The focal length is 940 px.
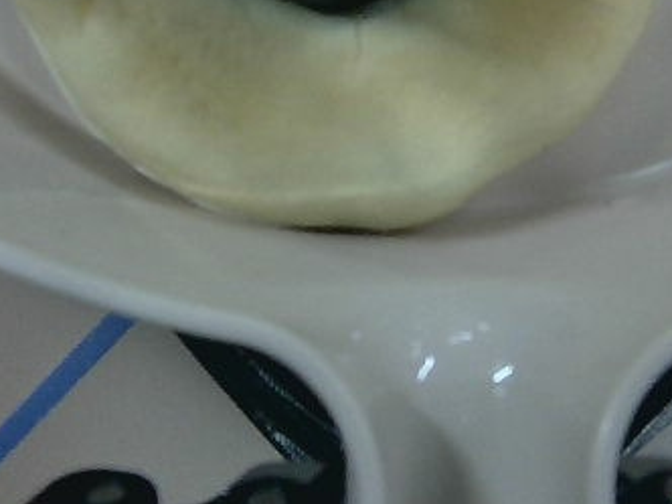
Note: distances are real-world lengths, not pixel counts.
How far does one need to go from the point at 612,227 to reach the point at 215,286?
67mm

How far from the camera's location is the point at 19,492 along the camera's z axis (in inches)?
13.68

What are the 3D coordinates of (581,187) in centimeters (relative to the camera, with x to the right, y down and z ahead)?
(4.5, -1.2, 16.9)

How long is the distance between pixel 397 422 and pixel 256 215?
4.6 cm

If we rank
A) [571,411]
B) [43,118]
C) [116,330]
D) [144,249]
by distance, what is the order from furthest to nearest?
1. [116,330]
2. [43,118]
3. [144,249]
4. [571,411]

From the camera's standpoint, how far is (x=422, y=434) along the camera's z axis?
0.396ft

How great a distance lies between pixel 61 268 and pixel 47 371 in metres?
0.226

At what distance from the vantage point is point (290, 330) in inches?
5.13

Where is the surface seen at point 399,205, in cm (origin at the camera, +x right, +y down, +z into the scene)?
(1.0, -0.7, 14.7)

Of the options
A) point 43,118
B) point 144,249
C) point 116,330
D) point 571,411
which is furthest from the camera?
point 116,330

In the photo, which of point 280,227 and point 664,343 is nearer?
point 664,343

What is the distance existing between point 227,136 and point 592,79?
58 millimetres

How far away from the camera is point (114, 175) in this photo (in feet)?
0.529

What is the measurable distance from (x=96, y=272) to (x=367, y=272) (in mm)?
39

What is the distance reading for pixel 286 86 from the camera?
144 millimetres

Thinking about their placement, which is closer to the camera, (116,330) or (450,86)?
(450,86)

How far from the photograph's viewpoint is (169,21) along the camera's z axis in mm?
144

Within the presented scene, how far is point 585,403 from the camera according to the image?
0.119 metres

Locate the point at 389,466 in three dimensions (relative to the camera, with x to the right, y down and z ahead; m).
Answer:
(0.007, 0.026, 0.115)

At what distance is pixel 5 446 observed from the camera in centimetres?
34.6

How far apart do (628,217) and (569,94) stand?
0.026m

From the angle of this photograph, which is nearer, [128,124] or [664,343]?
[664,343]

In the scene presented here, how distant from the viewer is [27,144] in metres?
0.158
